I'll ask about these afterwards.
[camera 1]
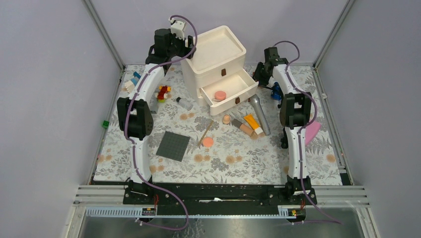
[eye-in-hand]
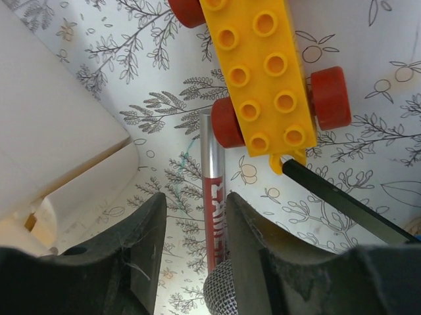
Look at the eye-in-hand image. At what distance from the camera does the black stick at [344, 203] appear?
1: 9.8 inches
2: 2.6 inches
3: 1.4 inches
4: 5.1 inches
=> 4
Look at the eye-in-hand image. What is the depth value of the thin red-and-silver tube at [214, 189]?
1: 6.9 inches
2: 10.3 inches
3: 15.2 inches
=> 1
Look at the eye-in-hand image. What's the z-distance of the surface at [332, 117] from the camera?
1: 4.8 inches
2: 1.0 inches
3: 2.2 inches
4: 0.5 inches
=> 1
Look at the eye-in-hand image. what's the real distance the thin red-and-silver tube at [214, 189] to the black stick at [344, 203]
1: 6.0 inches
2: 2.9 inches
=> 2
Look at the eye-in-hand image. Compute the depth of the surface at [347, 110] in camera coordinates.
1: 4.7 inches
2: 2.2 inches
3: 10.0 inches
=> 1
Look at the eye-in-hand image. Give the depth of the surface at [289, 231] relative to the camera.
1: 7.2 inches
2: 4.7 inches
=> 1
